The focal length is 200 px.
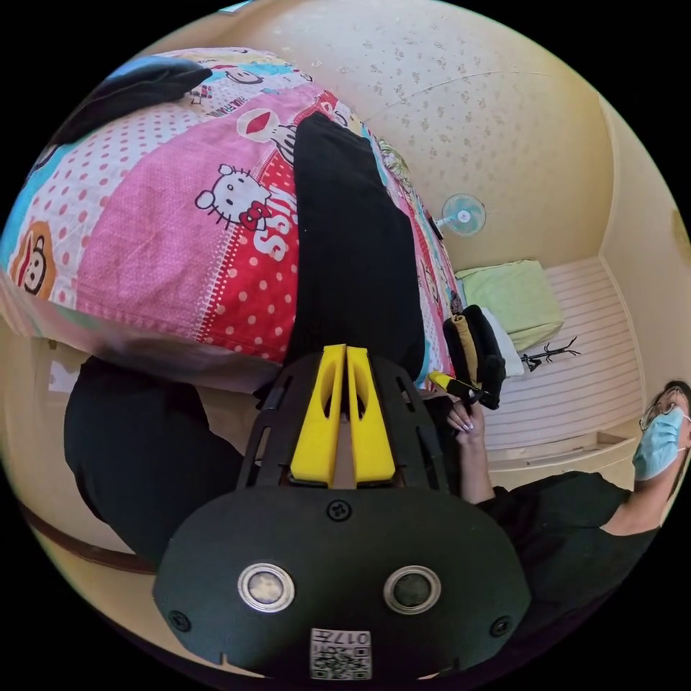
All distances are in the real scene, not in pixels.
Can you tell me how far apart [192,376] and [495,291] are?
10.839 ft

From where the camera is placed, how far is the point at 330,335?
27.6cm

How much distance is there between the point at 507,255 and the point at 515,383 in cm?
193.8

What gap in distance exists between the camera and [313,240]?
0.862 ft

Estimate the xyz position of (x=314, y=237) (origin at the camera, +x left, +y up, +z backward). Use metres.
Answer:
(0.050, 0.167, -0.265)

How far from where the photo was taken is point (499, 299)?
7.727ft

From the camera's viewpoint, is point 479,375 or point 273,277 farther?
point 479,375

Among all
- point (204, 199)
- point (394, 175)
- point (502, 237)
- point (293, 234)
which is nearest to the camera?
point (204, 199)

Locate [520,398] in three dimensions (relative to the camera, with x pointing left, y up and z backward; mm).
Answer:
(-2598, -687, -2397)

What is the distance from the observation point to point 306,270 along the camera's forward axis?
0.25 m

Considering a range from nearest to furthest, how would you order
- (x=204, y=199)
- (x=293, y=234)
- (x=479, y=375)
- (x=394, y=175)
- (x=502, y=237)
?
(x=204, y=199) < (x=293, y=234) < (x=479, y=375) < (x=394, y=175) < (x=502, y=237)

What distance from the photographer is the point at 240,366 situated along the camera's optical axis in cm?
27.7

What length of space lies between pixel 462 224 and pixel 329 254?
208.0cm

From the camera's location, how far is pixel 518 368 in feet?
3.31

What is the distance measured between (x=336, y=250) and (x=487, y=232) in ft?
9.30

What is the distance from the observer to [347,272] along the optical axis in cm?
30.6

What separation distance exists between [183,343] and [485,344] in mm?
1020

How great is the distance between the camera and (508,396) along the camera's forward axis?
2523 millimetres

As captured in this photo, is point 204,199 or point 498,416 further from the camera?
point 498,416

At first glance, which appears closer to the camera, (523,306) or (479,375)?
(479,375)

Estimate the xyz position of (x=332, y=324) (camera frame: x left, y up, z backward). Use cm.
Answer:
(2.3, 3.9, -28.0)

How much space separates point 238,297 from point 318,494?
0.657 ft

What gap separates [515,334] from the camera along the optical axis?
2218 millimetres
